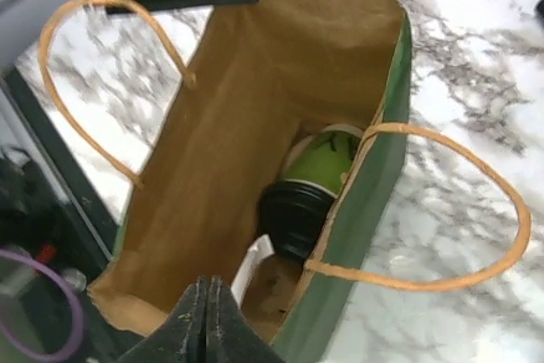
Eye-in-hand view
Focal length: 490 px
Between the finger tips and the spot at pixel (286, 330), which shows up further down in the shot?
The spot at pixel (286, 330).
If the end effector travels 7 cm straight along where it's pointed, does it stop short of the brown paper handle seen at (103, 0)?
Yes.
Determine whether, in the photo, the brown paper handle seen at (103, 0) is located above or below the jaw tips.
Above.
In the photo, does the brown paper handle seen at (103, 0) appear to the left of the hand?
Yes.
